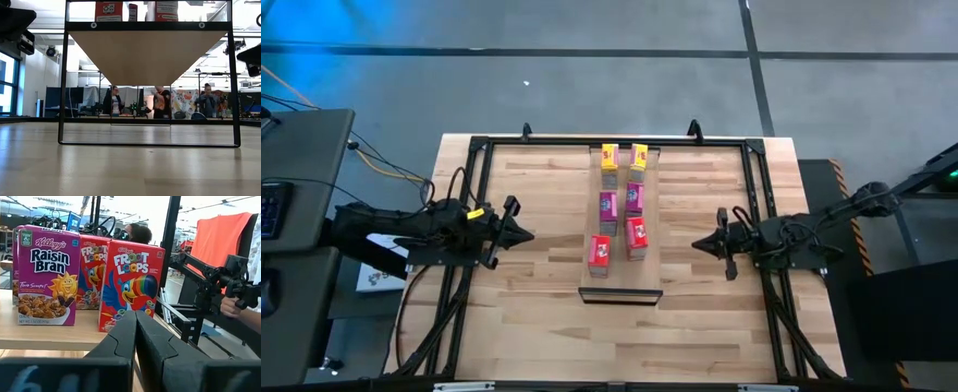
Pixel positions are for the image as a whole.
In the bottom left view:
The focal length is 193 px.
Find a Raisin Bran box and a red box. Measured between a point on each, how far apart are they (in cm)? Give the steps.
Raisin Bran box: at (44, 276), depth: about 24.9 cm
Red box: at (130, 285), depth: about 25.7 cm
Gap in the image plane: about 11.2 cm
Depth gap = 25.7 - 24.9 = 0.8 cm
Straight-line distance = sqrt(gap in the image plane^2 + depth gap^2) = sqrt(11.2^2 + 0.8^2) = 11.2 cm
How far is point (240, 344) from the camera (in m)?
3.21
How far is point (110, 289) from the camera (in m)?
0.26
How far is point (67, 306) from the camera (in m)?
0.27
